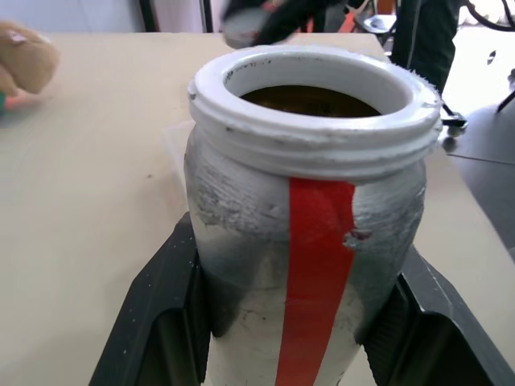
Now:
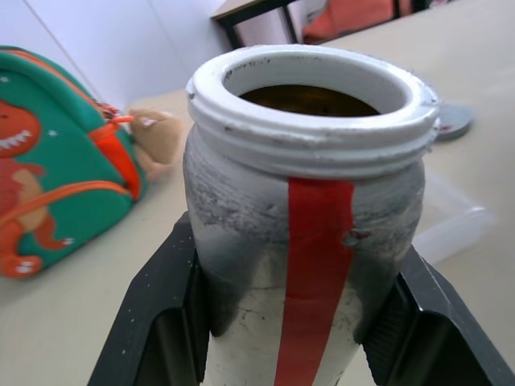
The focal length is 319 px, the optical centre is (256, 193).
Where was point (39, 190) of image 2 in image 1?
out of view
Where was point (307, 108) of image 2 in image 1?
on the gripper
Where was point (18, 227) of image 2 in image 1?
out of view
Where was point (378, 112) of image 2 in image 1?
on the gripper
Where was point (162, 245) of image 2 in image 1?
on the gripper
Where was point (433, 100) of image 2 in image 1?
on the gripper
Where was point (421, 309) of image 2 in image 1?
on the gripper
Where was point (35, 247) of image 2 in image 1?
out of view
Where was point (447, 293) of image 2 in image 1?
on the gripper
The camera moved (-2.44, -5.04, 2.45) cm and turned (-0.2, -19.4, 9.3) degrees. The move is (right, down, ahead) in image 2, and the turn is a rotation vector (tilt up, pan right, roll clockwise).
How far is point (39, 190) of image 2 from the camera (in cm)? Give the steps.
In image 1: out of view, so can't triangulate
Depth by eye: about 35.1 cm
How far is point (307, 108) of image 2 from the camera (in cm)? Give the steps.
In image 1: it moves with the camera, so can't triangulate
Depth by eye: about 6.8 cm
